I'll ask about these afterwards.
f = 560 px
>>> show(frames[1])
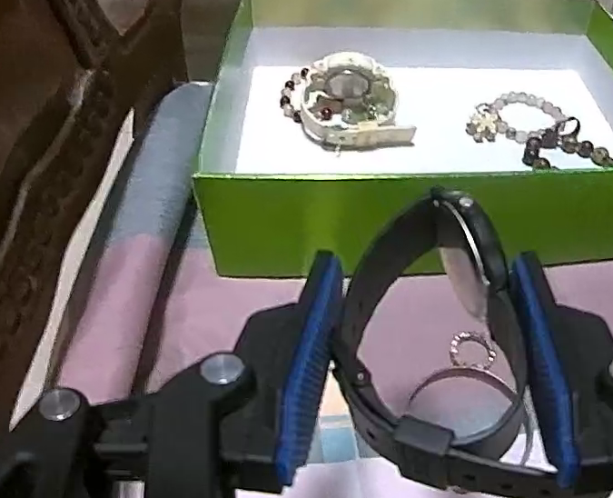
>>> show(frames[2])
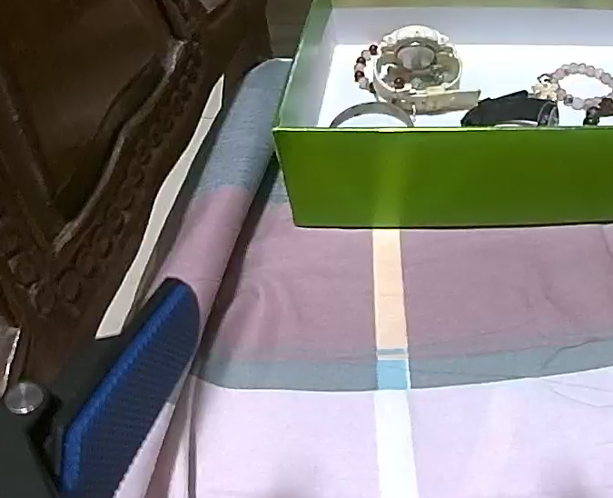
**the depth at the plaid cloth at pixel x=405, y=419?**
The camera is 24.3 cm from the plaid cloth at pixel x=405, y=419.

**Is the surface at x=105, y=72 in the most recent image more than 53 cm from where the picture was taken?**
nope

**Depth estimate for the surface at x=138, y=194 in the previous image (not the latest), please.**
Maybe 28.8 cm.

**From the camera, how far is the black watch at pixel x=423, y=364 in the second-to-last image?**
That's 25.9 cm.

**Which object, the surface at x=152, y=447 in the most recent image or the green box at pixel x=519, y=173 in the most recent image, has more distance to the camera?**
The green box at pixel x=519, y=173 in the most recent image is the more distant one.

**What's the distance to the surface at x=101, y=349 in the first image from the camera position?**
That's 22.6 cm.

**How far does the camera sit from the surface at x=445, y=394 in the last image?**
About 24.8 cm from the camera.

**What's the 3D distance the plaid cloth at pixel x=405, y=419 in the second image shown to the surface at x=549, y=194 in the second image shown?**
About 14.1 cm apart.

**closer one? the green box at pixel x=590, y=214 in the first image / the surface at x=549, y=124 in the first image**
The green box at pixel x=590, y=214 in the first image is the nearer one.

